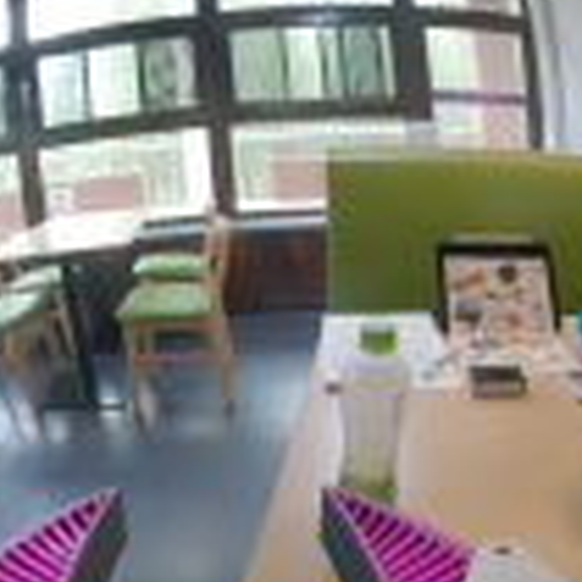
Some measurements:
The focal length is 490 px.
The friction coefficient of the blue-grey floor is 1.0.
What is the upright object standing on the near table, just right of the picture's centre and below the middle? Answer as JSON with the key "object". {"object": "bottle"}
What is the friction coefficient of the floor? The floor's friction coefficient is 1.0.
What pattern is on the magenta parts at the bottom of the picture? They have a pattern of ridges or stripes.
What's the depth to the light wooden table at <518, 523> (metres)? Around 0.39 m.
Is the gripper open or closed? The gripper is open.
